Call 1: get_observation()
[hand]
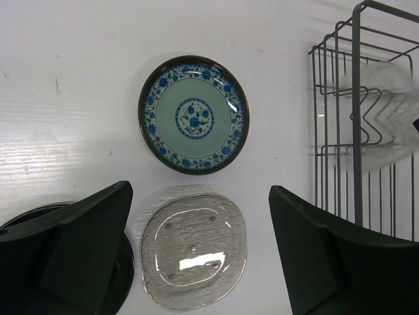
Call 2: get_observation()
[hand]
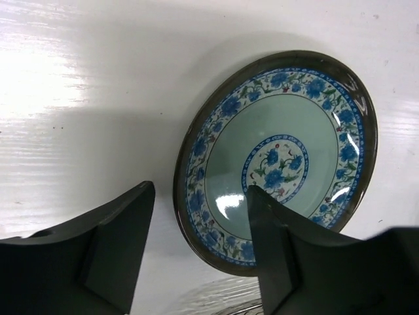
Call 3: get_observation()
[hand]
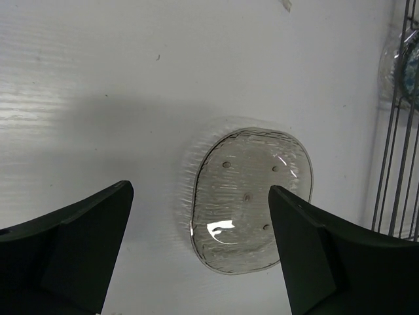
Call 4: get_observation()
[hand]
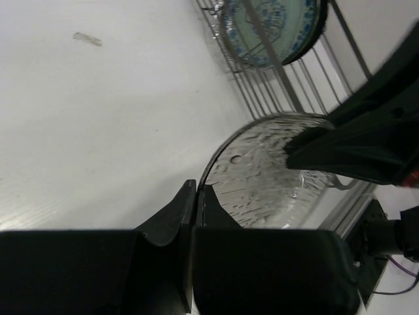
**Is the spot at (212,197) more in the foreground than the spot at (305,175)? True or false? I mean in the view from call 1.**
true

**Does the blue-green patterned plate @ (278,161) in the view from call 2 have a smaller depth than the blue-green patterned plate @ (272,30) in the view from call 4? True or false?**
true

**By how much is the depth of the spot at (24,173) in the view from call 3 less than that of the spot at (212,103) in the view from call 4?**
7.9 inches

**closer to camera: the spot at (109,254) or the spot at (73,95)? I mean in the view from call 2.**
the spot at (109,254)

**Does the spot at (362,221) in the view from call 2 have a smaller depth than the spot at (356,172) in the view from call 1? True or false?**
true

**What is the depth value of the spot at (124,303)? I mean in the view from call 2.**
4.0 inches

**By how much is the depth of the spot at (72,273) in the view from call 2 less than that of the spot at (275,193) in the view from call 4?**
5.4 inches

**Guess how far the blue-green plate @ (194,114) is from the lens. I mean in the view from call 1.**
13.2 inches

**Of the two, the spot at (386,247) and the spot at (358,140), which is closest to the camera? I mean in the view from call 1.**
the spot at (386,247)

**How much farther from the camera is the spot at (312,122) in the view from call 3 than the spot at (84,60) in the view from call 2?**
6.9 inches

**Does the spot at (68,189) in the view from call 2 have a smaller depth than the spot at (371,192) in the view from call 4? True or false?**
true

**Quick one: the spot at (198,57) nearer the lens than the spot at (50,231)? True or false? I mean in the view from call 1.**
false

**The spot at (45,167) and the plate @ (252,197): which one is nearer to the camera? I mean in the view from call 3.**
the spot at (45,167)

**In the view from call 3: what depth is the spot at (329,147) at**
12.4 inches

